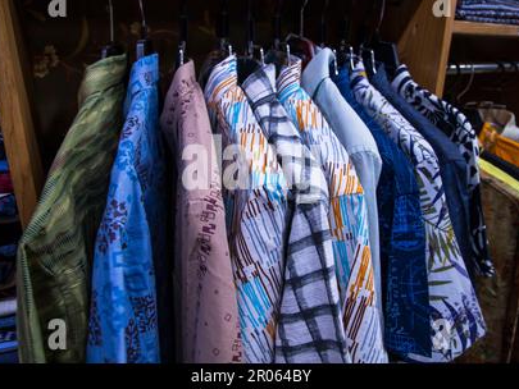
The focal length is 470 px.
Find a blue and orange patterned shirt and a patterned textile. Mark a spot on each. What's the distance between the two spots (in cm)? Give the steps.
Blue and orange patterned shirt: pixel (341, 219), depth ≈ 86.6 cm
Patterned textile: pixel (251, 210), depth ≈ 81.0 cm
Offset in the image plane ≈ 16.7 cm
Depth offset = 86.6 - 81.0 = 5.6 cm
Straight-line distance = √(offset in the image plane² + depth offset²) = √(16.7² + 5.6²) = 17.6 cm
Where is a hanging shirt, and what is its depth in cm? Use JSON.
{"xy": [131, 234], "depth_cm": 74.7}
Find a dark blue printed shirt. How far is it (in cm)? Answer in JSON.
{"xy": [397, 242], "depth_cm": 95.2}
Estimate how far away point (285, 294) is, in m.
0.836
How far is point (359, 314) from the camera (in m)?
0.856
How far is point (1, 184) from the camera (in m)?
0.964
